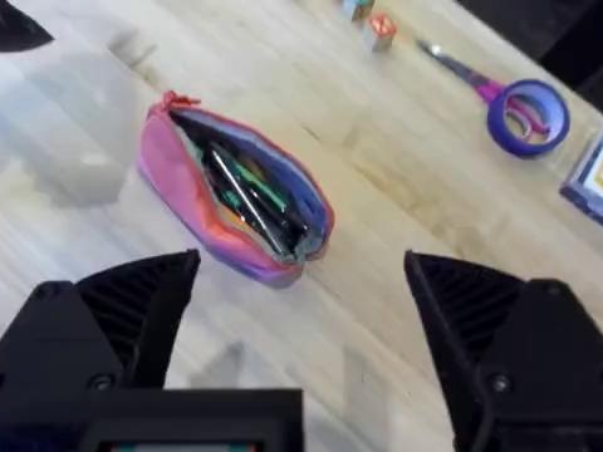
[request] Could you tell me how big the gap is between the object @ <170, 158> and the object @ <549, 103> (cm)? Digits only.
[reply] 27
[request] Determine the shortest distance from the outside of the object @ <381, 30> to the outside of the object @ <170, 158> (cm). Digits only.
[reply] 24
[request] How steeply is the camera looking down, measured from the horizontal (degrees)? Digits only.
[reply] 70
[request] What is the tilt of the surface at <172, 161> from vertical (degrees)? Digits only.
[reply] 25
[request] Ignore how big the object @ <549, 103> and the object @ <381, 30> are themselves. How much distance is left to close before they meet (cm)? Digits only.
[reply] 15
